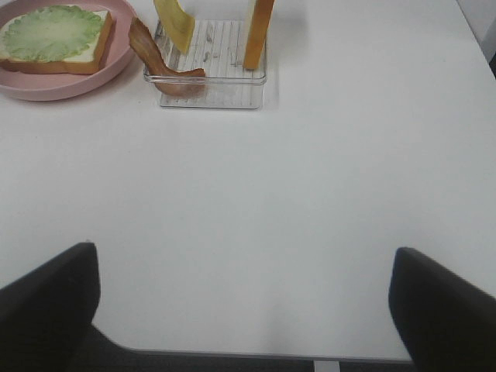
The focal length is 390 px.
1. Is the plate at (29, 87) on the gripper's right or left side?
Left
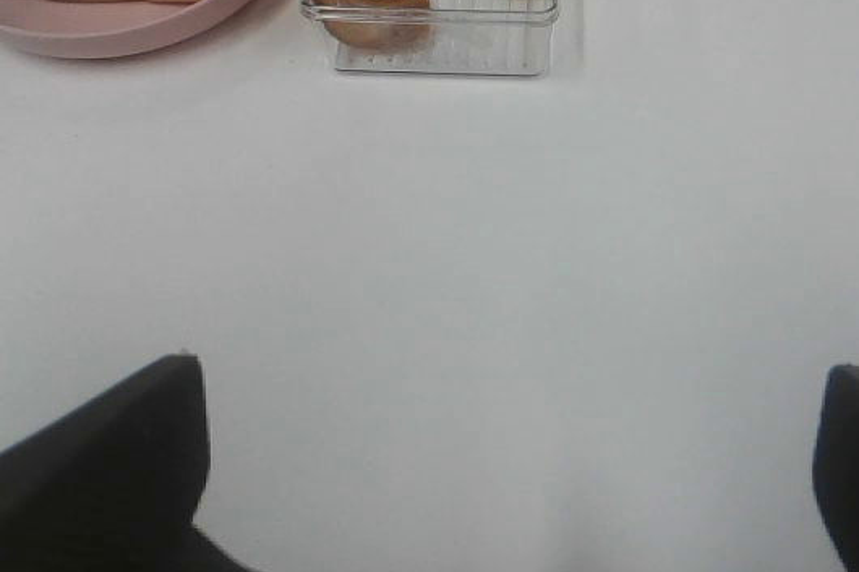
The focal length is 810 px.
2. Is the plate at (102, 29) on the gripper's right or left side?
Left
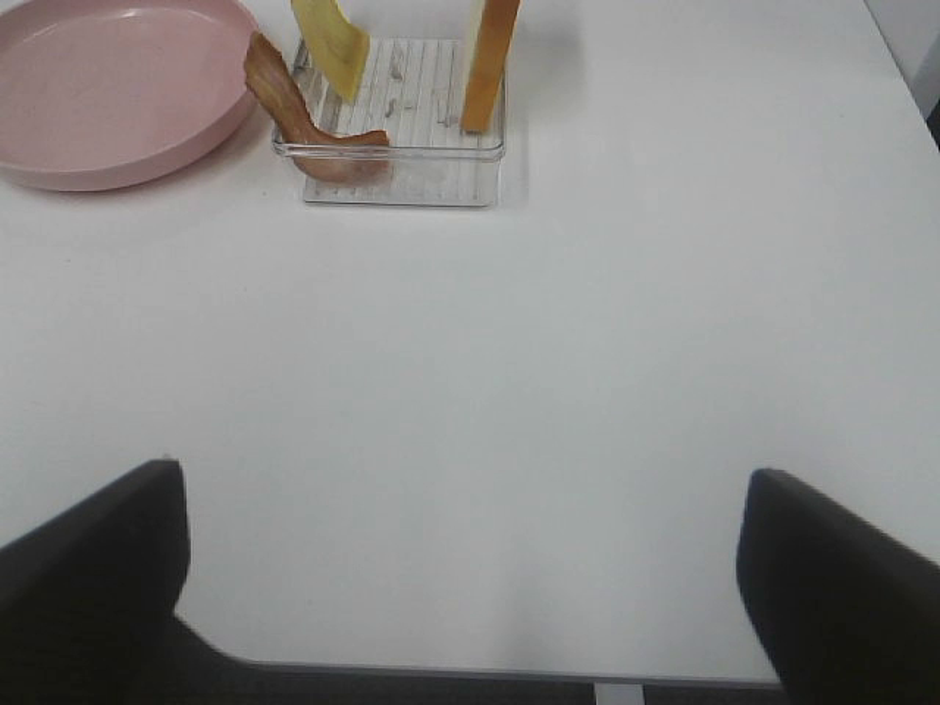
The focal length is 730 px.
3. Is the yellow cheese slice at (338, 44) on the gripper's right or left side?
Left
